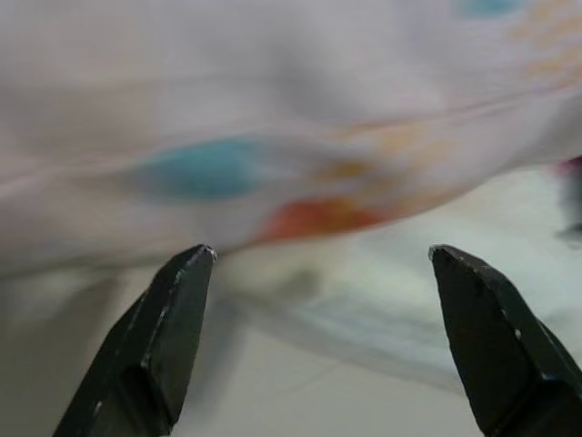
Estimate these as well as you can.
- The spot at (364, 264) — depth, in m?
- Around 0.164m
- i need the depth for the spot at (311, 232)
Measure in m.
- Around 0.158m
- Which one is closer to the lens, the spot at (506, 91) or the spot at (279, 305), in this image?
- The spot at (506, 91)
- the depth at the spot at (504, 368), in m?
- Around 0.072m
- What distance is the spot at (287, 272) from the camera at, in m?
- Around 0.164m
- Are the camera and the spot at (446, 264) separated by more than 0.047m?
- Yes
